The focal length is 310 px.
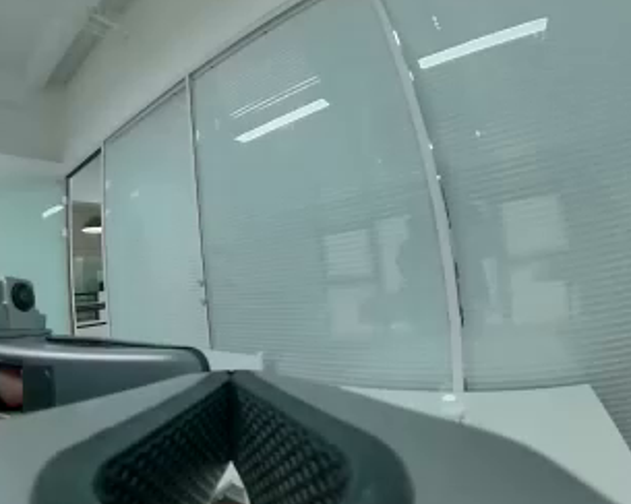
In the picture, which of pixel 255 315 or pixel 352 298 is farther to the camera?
pixel 255 315

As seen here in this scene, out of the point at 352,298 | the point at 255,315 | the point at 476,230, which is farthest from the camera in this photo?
the point at 255,315

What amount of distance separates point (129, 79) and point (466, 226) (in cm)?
218.6

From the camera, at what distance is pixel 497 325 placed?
91.7 centimetres

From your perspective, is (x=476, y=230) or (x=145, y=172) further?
(x=145, y=172)

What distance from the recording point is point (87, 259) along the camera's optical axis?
2318 millimetres

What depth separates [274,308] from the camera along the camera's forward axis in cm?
124.1

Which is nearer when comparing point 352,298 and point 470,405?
point 470,405

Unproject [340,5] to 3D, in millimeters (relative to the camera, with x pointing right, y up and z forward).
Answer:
(149, 983, 1056)

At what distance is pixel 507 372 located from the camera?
90.2 centimetres

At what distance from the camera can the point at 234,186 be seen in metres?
1.313

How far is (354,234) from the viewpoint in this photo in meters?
1.094

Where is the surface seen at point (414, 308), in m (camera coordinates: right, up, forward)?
(0.316, -0.181, 1.015)

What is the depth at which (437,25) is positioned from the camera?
91.8 cm

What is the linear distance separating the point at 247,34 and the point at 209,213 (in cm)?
89.2

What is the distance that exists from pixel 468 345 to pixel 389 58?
38.36 inches

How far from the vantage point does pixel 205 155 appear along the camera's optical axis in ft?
4.554

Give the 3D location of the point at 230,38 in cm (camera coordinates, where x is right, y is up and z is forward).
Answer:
(-37.2, 104.1, 126.6)

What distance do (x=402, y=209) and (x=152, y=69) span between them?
68.42 inches

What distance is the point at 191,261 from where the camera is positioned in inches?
56.56

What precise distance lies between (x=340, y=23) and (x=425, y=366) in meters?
1.272

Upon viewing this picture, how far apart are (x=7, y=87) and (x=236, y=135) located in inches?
105.50

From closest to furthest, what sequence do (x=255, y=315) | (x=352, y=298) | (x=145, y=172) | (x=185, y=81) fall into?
1. (x=352, y=298)
2. (x=255, y=315)
3. (x=185, y=81)
4. (x=145, y=172)
